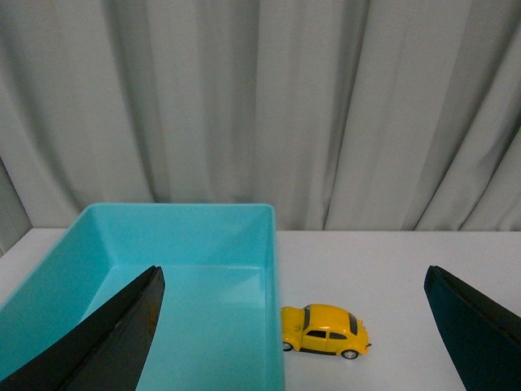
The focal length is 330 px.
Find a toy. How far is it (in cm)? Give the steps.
Position in the image: (326, 331)
Endpoints: (322, 353), (329, 304)
Apparent size = √((329 − 322)² + (353 − 304)²) = 49 px
True size ≈ 5.1 cm
Depth = focal length × true size / apparent size = 330 × 5.1 / 49 = 34.3 cm
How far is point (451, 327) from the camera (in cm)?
8.9
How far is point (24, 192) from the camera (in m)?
0.50
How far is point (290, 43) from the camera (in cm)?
38.5
